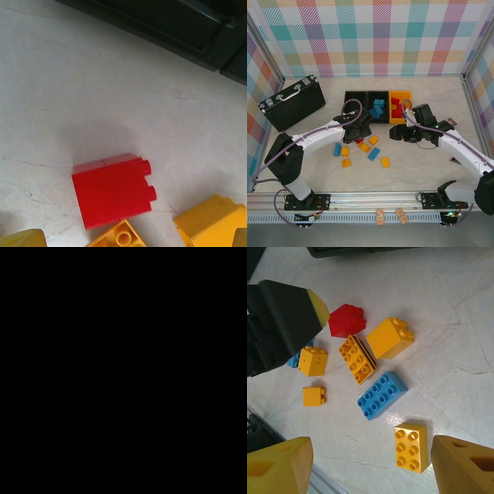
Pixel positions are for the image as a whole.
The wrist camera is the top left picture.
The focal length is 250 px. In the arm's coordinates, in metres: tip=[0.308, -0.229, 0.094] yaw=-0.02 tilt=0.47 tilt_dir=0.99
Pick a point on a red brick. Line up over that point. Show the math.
Red brick: at (112, 190)
Spot straight below the gripper: (118, 210)
Gap right in the picture ≈ -0.002 m
Gap up in the picture ≈ 0.012 m
Picture right, in the arm's axes = (cos(yaw), sin(yaw)) = (cos(-0.02), sin(-0.02)) = (1.000, -0.020)
Picture up, in the arm's axes = (-sin(yaw), cos(yaw)) = (0.020, 1.000)
Move = gap right × picture right + gap up × picture up = -0.002 × (1.000, -0.020) + 0.012 × (0.020, 1.000) = (-0.002, 0.012) m
Goal = tip + move = (0.308, -0.229) + (-0.002, 0.012) = (0.306, -0.217) m
Length of the move = √((-0.002)² + 0.012²) = 0.012 m
Lined up before moving (within 0.02 m)? 0.012 < 0.02, so yes
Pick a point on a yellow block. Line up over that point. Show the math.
Yellow block: at (213, 233)
Spot straight below the gripper: (118, 210)
Gap right in the picture ≈ 0.058 m
Gap up in the picture ≈ -0.019 m
Picture right, in the arm's axes = (cos(yaw), sin(yaw)) = (cos(-0.02), sin(-0.02)) = (1.000, -0.020)
Picture up, in the arm's axes = (-sin(yaw), cos(yaw)) = (0.020, 1.000)
Move = gap right × picture right + gap up × picture up = 0.058 × (1.000, -0.020) + (-0.019) × (0.020, 1.000) = (0.058, -0.020) m
Goal = tip + move = (0.308, -0.229) + (0.058, -0.020) = (0.366, -0.249) m
Length of the move = √(0.058² + (-0.020)²) = 0.061 m
Lined up before moving (within 0.02 m)? 0.061 ≥ 0.02, so no
